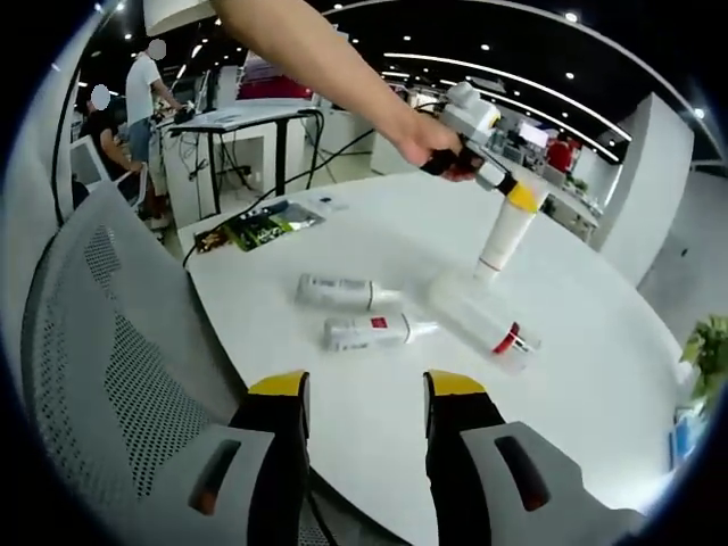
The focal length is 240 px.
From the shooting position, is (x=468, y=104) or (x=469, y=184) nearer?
(x=468, y=104)

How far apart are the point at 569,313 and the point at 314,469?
497 millimetres

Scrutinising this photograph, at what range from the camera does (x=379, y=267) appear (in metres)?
0.351

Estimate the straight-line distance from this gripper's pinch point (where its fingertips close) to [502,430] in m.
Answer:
0.079

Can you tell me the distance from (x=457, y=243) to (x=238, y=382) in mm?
431

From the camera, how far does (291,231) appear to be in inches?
14.88

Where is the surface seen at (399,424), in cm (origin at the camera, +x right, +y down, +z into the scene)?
(3.0, 14.1, 18.4)

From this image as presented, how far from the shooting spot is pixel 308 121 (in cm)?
358.7

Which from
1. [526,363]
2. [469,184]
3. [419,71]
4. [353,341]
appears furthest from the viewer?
[419,71]

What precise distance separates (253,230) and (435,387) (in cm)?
36.2

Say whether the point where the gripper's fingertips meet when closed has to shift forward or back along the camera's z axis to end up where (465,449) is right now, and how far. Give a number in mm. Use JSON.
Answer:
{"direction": "back", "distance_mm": 77}

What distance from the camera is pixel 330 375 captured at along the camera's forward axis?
21.3 cm

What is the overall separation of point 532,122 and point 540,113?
35.4 cm

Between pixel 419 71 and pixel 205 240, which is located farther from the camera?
pixel 419 71

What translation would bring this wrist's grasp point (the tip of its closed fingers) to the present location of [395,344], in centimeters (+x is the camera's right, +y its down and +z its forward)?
(1.9, 2.3, 11.5)

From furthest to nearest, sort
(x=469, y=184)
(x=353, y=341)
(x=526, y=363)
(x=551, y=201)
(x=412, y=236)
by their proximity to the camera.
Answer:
(x=551, y=201) → (x=469, y=184) → (x=412, y=236) → (x=526, y=363) → (x=353, y=341)

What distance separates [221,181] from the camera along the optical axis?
78.40 inches

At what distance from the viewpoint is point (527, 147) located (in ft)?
11.217

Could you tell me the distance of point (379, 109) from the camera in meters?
0.272

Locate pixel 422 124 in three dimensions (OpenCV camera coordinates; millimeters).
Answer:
(77, -198, 281)

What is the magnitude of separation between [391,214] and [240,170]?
200.1 cm

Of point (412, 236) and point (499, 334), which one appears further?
point (412, 236)

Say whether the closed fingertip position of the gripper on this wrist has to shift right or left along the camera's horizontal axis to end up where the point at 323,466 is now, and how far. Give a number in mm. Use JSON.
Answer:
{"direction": "left", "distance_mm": 46}

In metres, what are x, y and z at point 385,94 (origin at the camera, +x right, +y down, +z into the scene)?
(0.025, -0.233, 0.260)

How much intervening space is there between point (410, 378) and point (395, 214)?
35.3 cm

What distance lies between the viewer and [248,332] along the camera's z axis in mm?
228

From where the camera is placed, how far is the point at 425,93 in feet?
14.429
